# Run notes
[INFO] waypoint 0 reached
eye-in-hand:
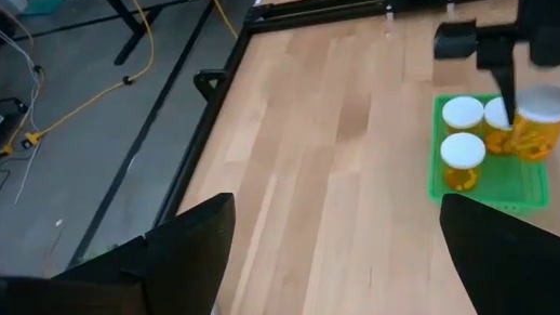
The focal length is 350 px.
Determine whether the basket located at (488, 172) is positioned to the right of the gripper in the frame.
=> yes
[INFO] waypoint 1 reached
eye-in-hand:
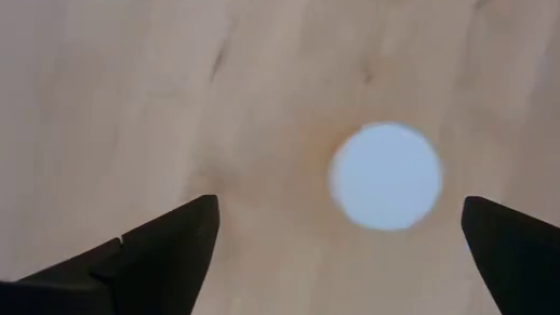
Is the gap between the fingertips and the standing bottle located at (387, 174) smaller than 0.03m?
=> no
